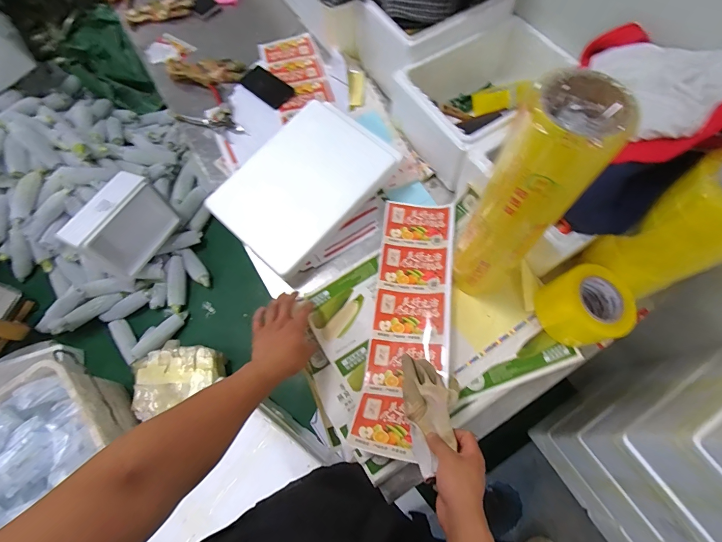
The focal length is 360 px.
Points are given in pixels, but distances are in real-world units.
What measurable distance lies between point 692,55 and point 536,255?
0.374 meters

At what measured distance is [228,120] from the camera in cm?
90.6

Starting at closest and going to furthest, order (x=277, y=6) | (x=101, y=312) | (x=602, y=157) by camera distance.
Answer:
1. (x=602, y=157)
2. (x=277, y=6)
3. (x=101, y=312)

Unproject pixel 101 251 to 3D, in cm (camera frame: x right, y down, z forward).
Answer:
(-108.0, -7.9, 147.8)

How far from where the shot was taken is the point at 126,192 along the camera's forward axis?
1285 millimetres

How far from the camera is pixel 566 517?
1057 mm

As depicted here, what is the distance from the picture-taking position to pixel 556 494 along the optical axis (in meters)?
1.077

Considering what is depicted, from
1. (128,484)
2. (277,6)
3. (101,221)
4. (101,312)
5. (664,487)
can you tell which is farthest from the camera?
(101,312)

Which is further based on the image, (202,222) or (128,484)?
(202,222)

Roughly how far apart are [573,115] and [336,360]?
50.6cm

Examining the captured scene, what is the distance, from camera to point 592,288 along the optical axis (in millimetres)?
638

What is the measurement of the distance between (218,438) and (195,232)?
131.5 centimetres

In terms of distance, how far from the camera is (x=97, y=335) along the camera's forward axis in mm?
1411

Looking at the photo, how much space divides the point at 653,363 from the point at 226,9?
1.623 m

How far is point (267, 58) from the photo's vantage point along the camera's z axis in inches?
39.14

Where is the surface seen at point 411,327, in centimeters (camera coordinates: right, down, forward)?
(9.4, 10.6, 66.5)

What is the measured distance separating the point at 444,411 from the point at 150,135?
1.848m

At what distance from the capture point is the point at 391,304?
691mm

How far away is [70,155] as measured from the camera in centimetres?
146.2

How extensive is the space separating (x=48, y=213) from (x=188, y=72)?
3.093 feet

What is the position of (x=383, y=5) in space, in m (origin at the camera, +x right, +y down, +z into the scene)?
(0.050, -0.585, 0.783)

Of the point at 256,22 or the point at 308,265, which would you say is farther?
the point at 256,22

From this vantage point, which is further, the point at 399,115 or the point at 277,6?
the point at 277,6
